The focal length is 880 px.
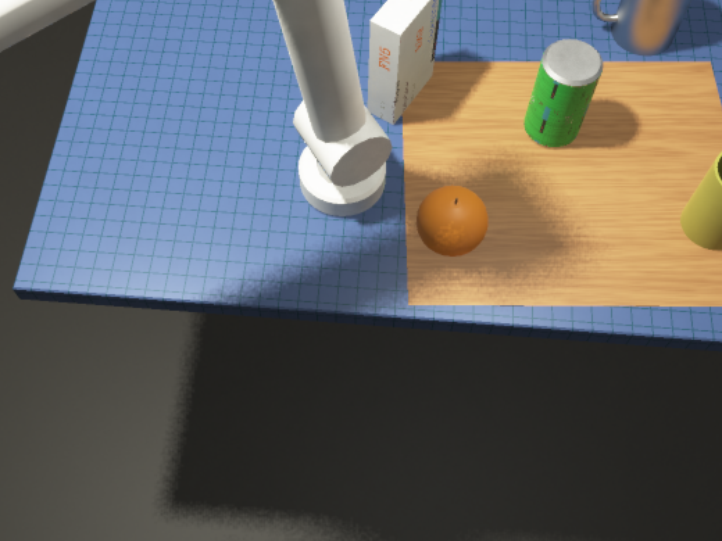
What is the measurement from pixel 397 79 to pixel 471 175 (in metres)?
0.142

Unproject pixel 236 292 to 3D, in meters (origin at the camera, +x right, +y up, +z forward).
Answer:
(-0.136, -0.023, 0.961)

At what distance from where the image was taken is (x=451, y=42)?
3.701 ft

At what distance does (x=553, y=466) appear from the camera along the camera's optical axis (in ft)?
5.270

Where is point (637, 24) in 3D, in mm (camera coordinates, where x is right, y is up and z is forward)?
(338, 301, 1081)

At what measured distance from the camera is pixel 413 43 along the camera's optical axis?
97.5cm

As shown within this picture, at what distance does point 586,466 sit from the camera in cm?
160.7

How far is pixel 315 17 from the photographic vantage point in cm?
72.5

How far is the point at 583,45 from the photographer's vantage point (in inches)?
38.16

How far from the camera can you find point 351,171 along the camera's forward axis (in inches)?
36.84

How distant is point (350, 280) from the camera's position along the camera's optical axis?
0.969 metres
